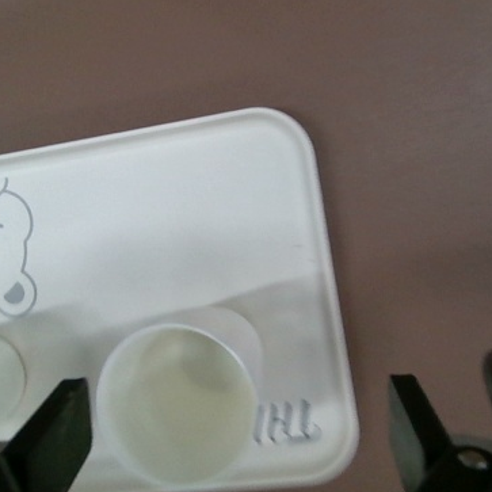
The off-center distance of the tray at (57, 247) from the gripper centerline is 12.5 cm left.
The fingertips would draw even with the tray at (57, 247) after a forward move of 17.2 cm.
